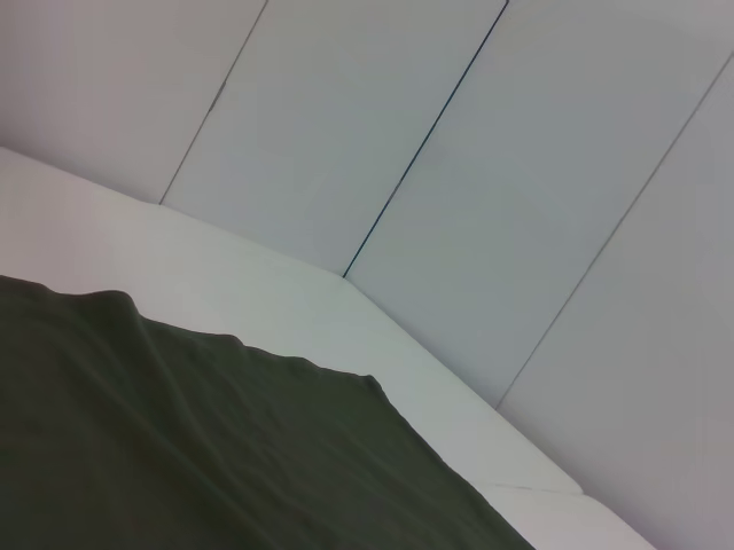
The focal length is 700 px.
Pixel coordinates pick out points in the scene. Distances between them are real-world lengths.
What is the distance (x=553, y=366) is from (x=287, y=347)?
44.2 centimetres

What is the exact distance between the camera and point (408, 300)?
119.1 cm

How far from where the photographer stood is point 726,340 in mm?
866

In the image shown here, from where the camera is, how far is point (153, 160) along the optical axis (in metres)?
0.977

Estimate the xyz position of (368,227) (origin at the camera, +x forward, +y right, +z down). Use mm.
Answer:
(1266, 16, -96)

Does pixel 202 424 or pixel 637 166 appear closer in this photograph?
pixel 202 424

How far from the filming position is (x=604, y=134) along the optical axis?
102.7 centimetres

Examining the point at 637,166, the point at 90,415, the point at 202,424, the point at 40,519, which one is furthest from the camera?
the point at 637,166

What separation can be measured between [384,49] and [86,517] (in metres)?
0.913

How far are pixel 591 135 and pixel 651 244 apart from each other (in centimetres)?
19.5

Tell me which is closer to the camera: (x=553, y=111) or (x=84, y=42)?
(x=84, y=42)

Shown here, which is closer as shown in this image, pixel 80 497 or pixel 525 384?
pixel 80 497

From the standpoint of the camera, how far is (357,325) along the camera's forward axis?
1009mm

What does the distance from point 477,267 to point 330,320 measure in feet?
0.957

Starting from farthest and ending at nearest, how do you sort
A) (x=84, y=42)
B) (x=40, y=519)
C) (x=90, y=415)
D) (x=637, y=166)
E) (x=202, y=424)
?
(x=637, y=166)
(x=84, y=42)
(x=202, y=424)
(x=90, y=415)
(x=40, y=519)

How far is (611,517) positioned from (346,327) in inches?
15.94

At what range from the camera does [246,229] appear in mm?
1112

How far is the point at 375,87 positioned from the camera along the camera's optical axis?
3.697 ft

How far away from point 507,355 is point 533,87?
0.429m

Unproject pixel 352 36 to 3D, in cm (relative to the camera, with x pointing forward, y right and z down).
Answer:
(106.0, -1.1, -37.0)

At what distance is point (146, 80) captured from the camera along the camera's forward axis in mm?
919

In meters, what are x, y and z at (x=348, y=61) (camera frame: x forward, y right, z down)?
(1.077, -0.018, -0.337)

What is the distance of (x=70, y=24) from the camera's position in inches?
32.94
